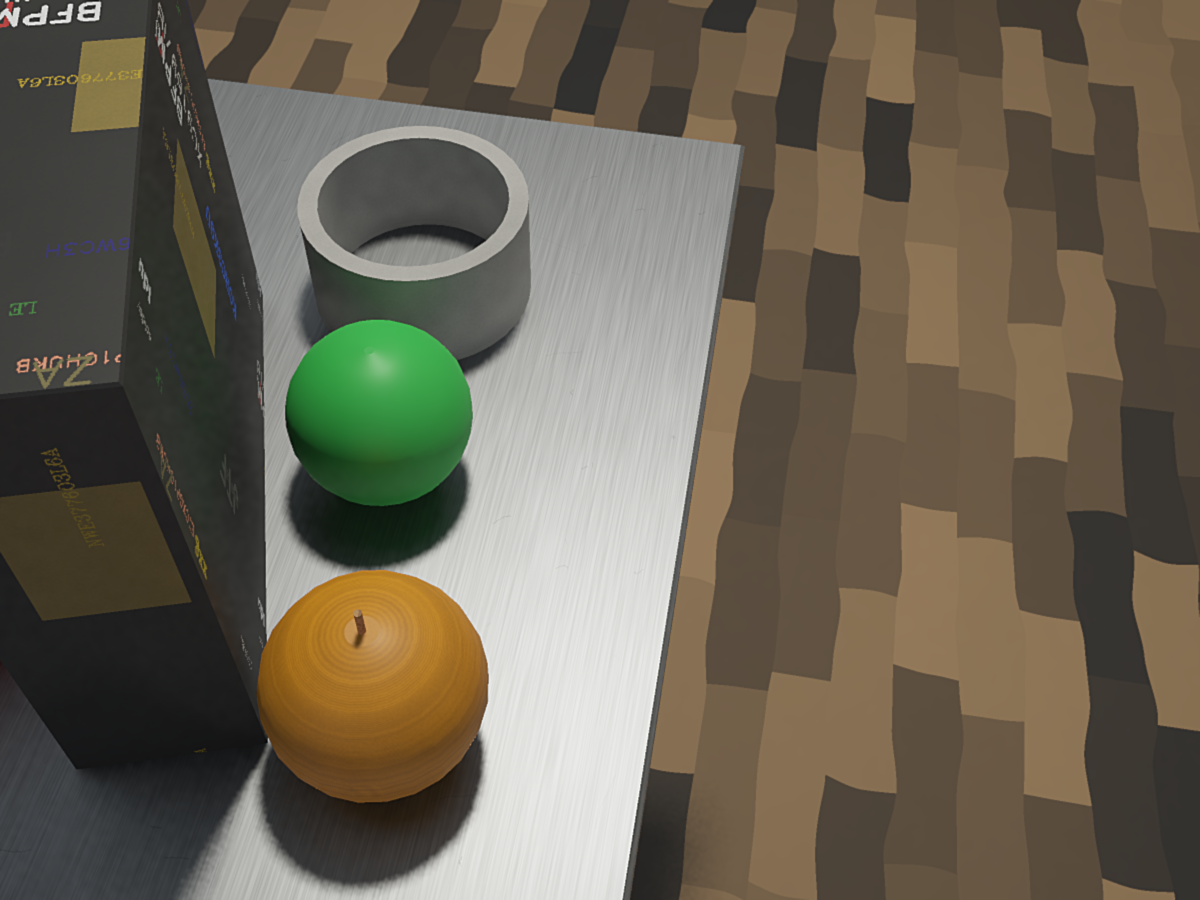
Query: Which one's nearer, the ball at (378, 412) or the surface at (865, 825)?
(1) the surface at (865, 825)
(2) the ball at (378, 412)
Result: 2
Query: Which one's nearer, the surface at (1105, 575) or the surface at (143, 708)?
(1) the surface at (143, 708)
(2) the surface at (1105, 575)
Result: 1
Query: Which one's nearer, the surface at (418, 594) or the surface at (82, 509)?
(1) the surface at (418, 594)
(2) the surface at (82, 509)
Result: 2
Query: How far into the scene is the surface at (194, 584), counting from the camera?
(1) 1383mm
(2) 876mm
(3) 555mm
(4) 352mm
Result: 4
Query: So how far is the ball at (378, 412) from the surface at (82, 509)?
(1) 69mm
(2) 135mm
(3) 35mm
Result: 2
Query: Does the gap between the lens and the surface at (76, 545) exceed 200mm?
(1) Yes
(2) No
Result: 1
